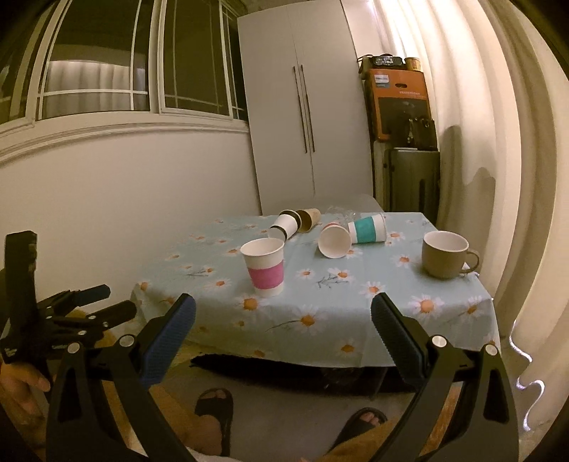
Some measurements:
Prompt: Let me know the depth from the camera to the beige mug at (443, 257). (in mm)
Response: About 311 mm

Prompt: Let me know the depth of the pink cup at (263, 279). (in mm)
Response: About 367 mm

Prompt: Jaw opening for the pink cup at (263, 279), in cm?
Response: About 6.2 cm

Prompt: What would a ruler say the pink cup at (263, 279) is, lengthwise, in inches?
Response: About 4.2 in

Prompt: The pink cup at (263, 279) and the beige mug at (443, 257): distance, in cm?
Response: About 32.7 cm

